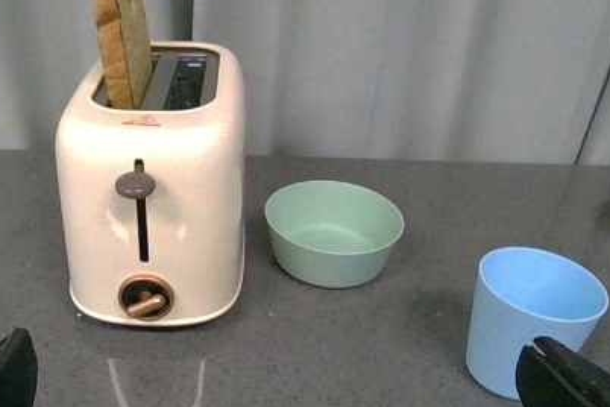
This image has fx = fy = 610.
Q1. How far must I push the gripper forward so the fingertips line up with the blue cup at (x=533, y=293) in cm? No need to be exact. Write numbers in words.
A1. Twenty-seven centimetres.

Q2. The blue cup at (x=533, y=293) is on the left or the right of the end effector?
A2. Right.

